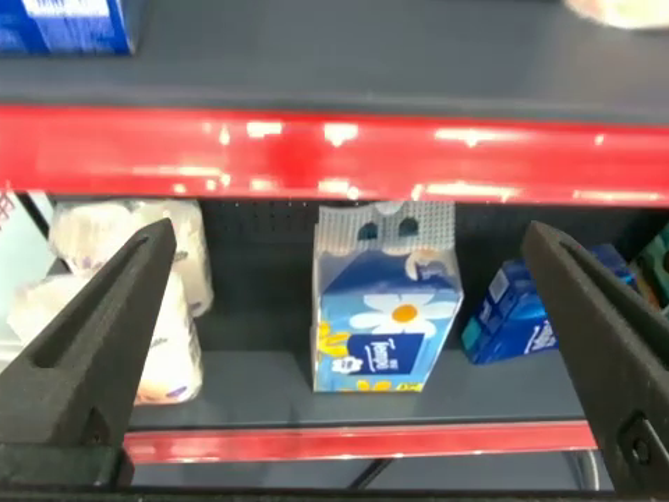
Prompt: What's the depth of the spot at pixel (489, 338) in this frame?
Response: Around 56.2 cm.

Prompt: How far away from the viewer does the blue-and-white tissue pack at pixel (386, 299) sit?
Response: Around 42.9 cm.

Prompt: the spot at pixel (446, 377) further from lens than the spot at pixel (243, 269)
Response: No.

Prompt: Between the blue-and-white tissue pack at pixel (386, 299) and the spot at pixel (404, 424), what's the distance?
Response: Around 20.4 cm.

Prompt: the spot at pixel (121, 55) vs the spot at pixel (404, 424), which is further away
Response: The spot at pixel (404, 424).

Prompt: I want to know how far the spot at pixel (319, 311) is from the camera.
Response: Around 43.5 cm.

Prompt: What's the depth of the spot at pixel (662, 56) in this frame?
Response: Around 28.7 cm.

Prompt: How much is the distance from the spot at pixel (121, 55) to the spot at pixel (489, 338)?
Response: Around 48.8 cm.

